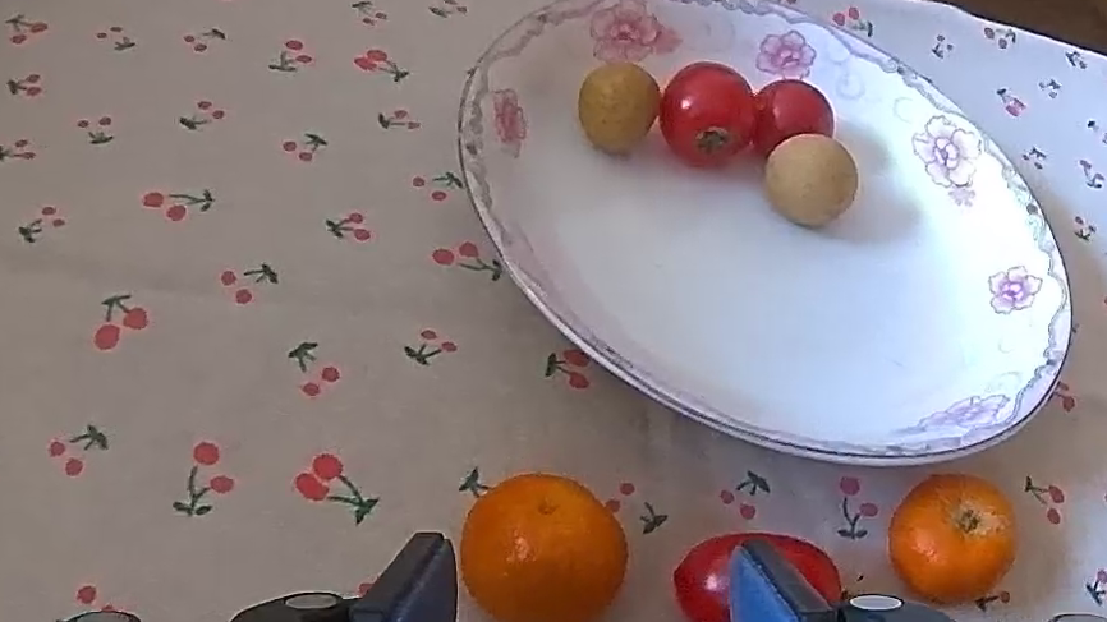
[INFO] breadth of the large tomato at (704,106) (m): 0.030
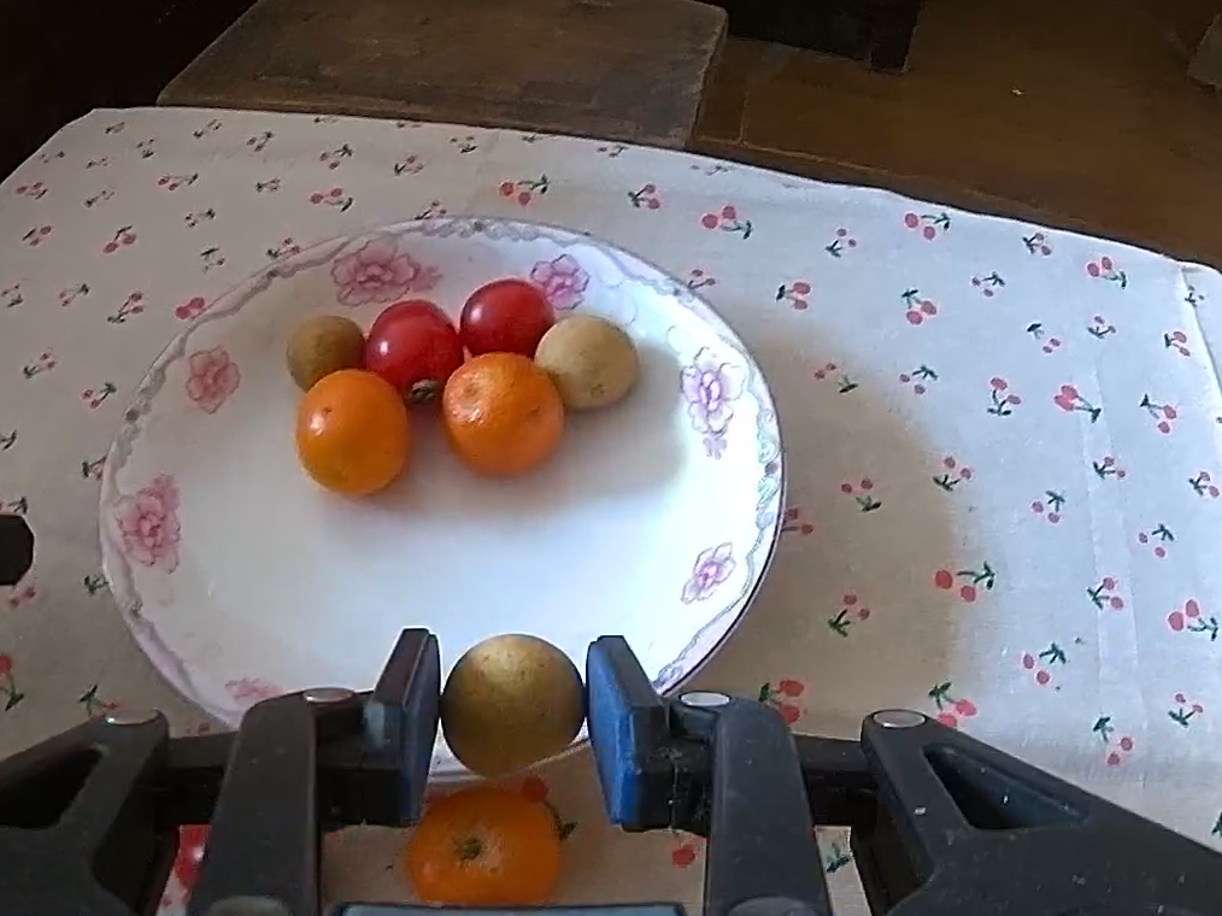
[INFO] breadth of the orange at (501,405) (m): 0.033
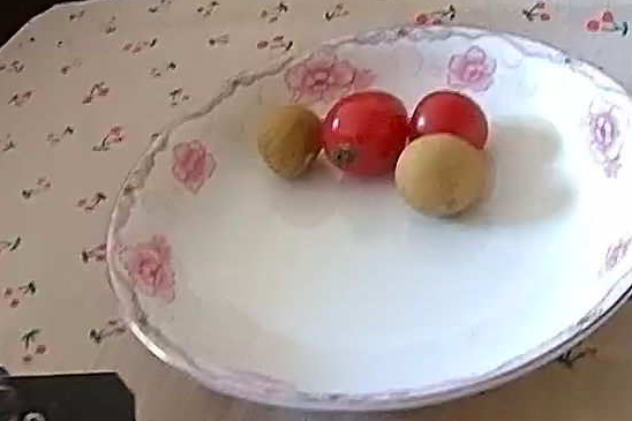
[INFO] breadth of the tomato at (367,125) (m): 0.031
